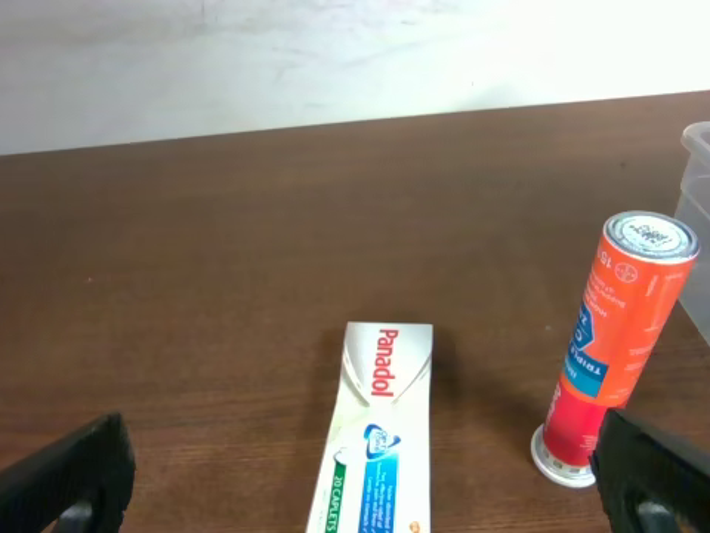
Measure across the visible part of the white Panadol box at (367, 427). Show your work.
Physical size ≈ 4.7 cm
Endpoints: (329, 427), (427, 428)
Apparent size = sqrt((427 - 329)^2 + (428 - 427)^2) = 98 px
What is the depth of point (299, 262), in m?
0.379
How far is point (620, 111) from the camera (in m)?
0.550
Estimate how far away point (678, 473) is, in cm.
7.1
